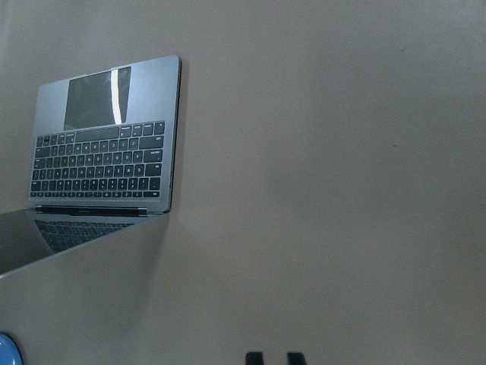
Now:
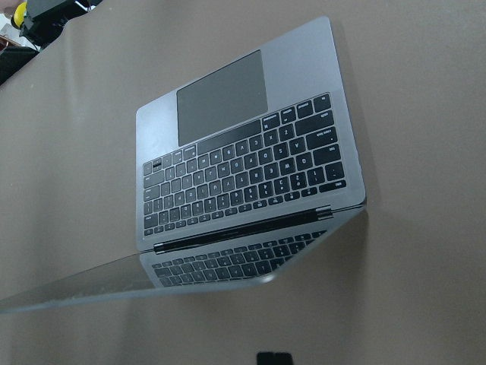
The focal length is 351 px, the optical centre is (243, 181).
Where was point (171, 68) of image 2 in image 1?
[71, 55]
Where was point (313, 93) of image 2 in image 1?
[156, 117]
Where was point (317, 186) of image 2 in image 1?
[142, 192]
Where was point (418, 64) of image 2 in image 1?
[223, 117]
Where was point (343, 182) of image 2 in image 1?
[157, 193]
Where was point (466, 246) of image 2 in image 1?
[213, 255]
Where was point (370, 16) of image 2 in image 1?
[206, 65]
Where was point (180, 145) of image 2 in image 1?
[64, 129]
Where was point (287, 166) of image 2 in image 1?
[128, 170]
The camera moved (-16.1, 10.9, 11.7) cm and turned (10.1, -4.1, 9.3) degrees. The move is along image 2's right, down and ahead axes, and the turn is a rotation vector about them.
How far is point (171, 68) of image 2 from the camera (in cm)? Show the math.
Match in image 1: (71, 55)
Lens distortion: small
Without the rotation = (71, 55) rotated by (-10.1, 4.1, -9.3) degrees = (95, 149)
Disparity in y = 149 - 68 = 81 px
Pixels from centre = 149 - 181 = -32 px
Depth = (focal length × move down - pixels from centre × move ahead) / disparity = (351 × 10.9 - (-32) × 11.7) / 81 = (3825.9 - (-374.4)) / 81 = 4200.3 / 81 = 51.9 cm
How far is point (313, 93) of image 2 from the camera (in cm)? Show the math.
Match in image 1: (156, 117)
Lens distortion: small
Without the rotation = (156, 117) rotated by (-10.1, 4.1, -9.3) degrees = (179, 192)
Disparity in x = 179 - 313 = -134 px
Pixels from centre = 179 - 243 = -64 px
Depth = (focal length × move right - pixels from centre × move ahead) / disparity = (351 × (-16.1) - (-64) × 11.7) / (-134) = (-5651.1 - (-748.8)) / (-134) = -4902.3 / (-134) = 36.6 cm
